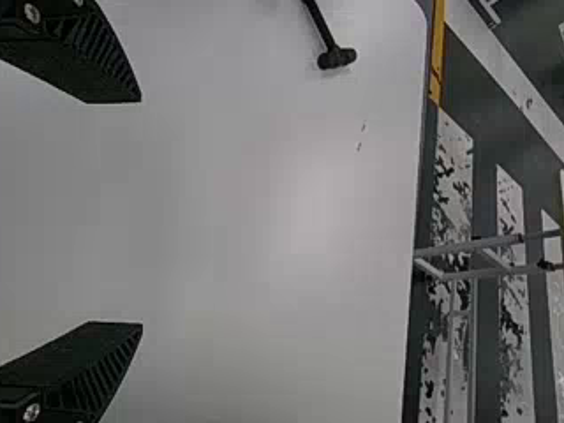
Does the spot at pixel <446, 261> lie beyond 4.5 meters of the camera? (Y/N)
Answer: N
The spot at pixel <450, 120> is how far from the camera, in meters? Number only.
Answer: 2.399
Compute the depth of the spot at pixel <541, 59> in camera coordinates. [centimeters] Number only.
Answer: 405.0
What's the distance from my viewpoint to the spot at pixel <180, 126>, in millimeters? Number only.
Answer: 386
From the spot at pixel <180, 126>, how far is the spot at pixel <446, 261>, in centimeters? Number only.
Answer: 195.0
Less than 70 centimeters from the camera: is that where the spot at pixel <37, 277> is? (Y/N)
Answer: Y
